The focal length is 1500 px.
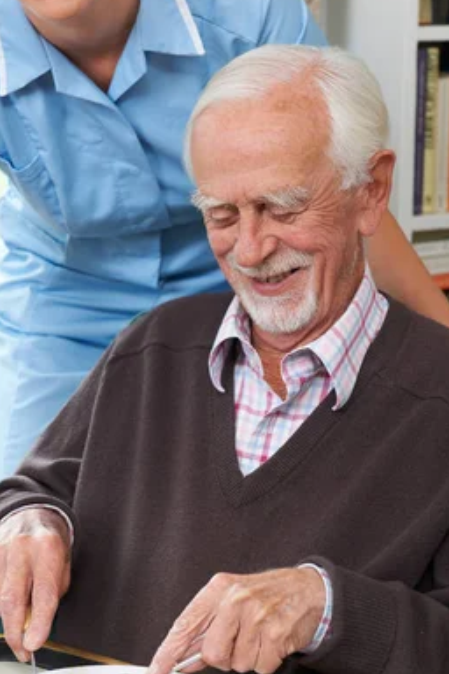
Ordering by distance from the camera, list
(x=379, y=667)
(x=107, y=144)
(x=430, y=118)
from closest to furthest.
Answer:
(x=379, y=667) < (x=107, y=144) < (x=430, y=118)

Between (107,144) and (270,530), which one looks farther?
(107,144)

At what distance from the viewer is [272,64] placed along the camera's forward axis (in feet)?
5.48

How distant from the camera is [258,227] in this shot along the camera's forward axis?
64.8 inches

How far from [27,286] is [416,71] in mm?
1169

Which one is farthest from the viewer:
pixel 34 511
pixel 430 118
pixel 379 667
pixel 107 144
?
pixel 430 118

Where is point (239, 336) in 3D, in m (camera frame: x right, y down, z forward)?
(0.02, 0.00, 1.74)

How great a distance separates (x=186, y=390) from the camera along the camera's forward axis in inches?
69.7

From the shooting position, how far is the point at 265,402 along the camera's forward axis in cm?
172

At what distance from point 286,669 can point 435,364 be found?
0.37 m

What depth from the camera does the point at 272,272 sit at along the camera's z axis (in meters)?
1.66

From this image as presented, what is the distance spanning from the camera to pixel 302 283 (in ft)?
5.48

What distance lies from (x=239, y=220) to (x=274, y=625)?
483mm

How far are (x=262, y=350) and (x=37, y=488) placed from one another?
1.03ft

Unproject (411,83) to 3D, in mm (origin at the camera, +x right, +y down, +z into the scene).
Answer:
(384, -521, 3076)

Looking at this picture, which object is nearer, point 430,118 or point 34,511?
point 34,511

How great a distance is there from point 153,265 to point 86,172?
0.17 m

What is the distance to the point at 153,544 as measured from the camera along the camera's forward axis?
1.69 m

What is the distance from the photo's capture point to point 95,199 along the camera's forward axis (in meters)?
2.08

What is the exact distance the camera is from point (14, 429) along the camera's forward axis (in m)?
2.27

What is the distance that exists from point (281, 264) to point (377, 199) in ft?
0.50

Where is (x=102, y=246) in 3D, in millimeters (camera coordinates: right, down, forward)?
(-178, -132, 2183)

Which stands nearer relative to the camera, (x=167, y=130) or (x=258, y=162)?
(x=258, y=162)
